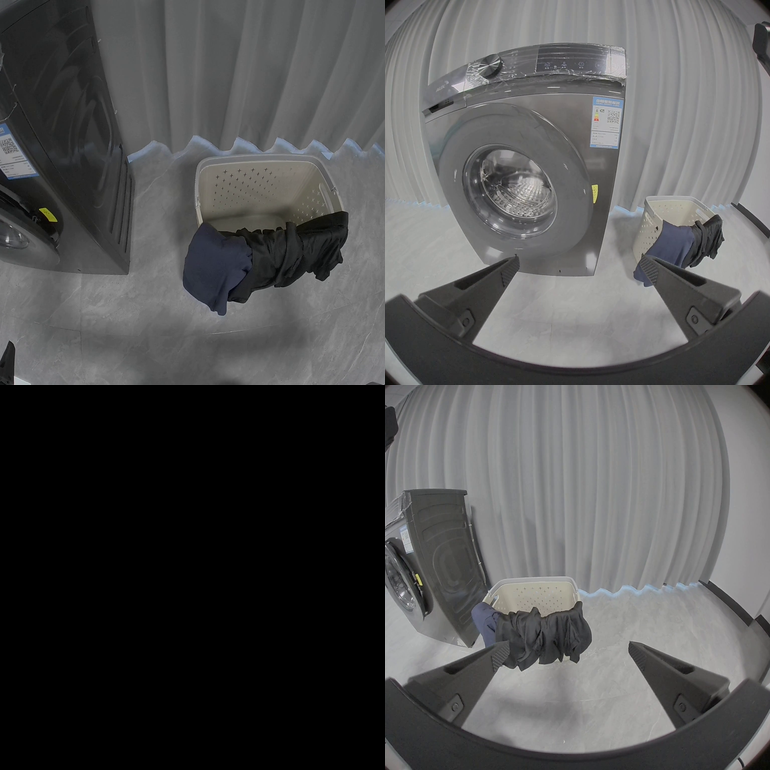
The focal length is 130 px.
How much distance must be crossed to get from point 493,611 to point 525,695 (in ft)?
1.328

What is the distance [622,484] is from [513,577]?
998 mm

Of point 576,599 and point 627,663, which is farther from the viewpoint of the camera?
point 627,663

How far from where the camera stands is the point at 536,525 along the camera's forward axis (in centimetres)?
75.6

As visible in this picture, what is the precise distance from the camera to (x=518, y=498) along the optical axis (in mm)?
737

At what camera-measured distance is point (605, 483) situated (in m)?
0.696

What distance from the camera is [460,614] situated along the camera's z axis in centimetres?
51.3

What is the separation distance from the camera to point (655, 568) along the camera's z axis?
3.502ft

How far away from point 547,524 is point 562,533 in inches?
4.46

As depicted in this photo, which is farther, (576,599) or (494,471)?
(494,471)

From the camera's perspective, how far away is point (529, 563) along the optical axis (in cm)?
97.4

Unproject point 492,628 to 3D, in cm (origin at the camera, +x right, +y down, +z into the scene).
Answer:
(-27.0, 16.4, 35.2)

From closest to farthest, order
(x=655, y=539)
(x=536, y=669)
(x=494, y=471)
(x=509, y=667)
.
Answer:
(x=509, y=667) < (x=536, y=669) < (x=494, y=471) < (x=655, y=539)

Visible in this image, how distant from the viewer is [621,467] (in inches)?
25.53

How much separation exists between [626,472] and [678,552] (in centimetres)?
81.7

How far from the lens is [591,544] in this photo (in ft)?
2.928

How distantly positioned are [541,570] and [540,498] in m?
0.481

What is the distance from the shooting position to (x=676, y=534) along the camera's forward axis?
2.888 feet

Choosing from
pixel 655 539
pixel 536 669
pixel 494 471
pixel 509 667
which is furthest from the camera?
pixel 655 539

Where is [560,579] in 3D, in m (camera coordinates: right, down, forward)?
(-0.082, 0.009, 0.625)

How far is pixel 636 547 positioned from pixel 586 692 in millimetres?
967

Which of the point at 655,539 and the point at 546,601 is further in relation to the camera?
the point at 655,539

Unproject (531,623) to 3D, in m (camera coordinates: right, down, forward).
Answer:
(-0.148, 0.150, 0.398)
